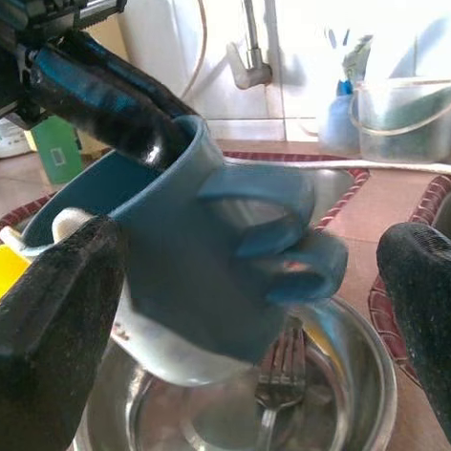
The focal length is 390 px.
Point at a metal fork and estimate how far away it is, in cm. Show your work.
Location: (281, 388)
Opposite edges: (258, 380), (304, 390)
Size in the image = √((304 − 258)² + (390 − 380)²) = 47 px
Physical size ≈ 2.4 cm
Depth = focal length × physical size ÷ size in the image = 390 × 2.4 ÷ 47 = 19.9 cm
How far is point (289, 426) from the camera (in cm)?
17.7
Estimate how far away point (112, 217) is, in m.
0.102
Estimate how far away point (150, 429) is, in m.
0.187
